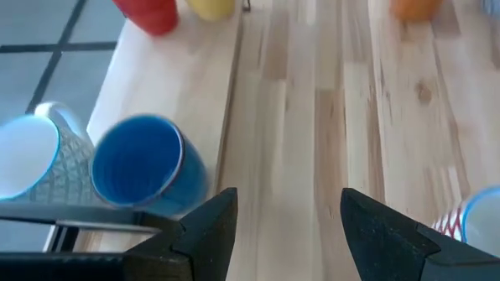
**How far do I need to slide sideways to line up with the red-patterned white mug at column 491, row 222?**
Right: 8.4 inches.

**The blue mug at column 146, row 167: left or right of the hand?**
Left.

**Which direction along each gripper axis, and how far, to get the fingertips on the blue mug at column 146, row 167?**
Left: 5.5 inches, down: 2.2 inches, forward: 6.6 inches.

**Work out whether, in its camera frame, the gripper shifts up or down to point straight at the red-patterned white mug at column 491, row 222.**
Down.

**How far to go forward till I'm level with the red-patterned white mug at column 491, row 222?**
About 5.3 inches.

